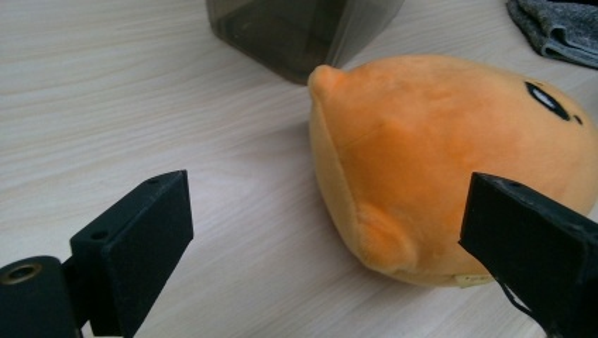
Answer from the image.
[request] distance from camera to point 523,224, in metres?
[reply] About 0.070 metres.
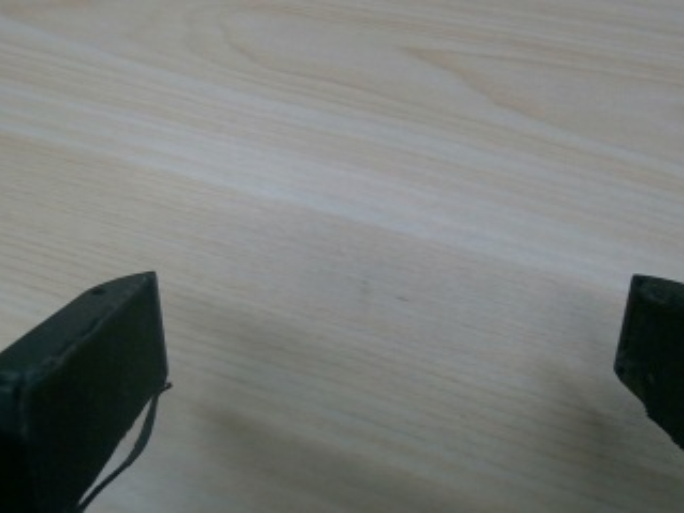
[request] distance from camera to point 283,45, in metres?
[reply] About 0.161 metres.
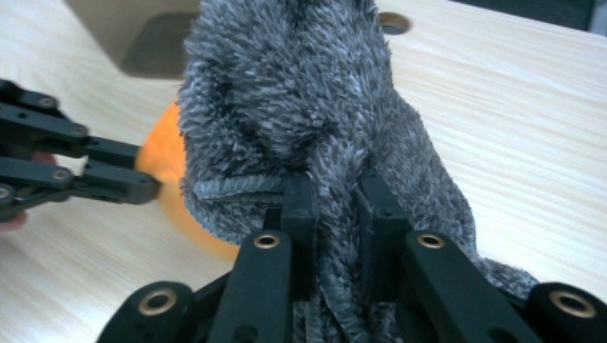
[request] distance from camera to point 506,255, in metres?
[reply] About 0.220 metres.
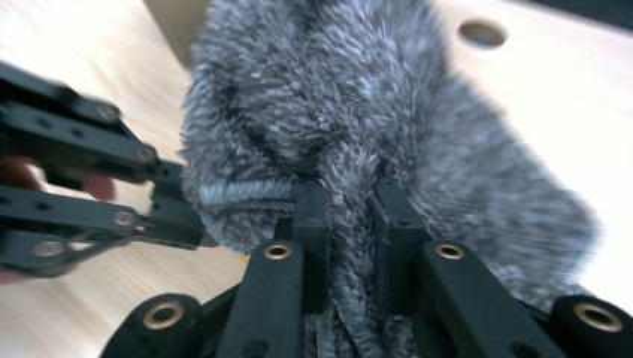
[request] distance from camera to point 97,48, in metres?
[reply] About 0.336 metres.
